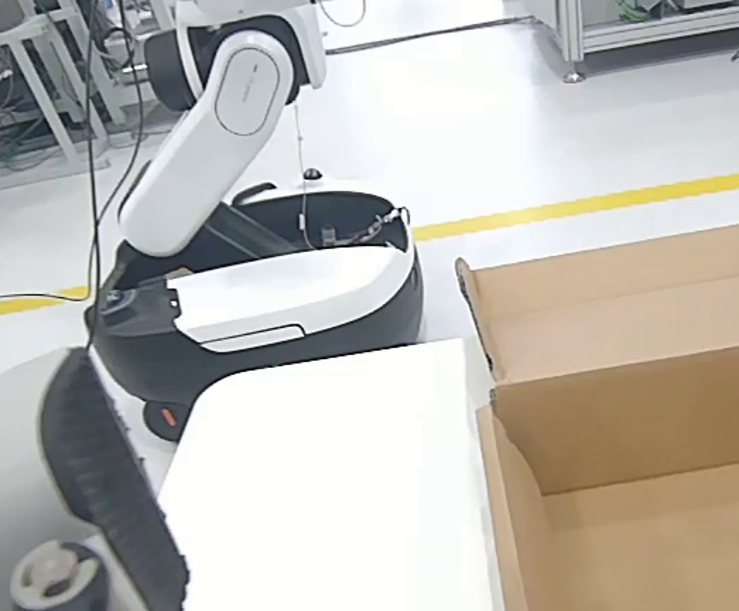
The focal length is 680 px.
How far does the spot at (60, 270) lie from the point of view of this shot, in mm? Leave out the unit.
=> 2522
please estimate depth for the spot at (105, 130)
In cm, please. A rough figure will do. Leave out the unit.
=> 363
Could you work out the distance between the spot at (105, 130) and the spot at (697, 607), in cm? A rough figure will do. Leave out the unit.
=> 380
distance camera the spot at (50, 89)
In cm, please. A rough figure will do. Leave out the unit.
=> 363
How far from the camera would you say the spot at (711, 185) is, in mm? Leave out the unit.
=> 1991
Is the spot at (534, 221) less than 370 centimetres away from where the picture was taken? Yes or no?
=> yes
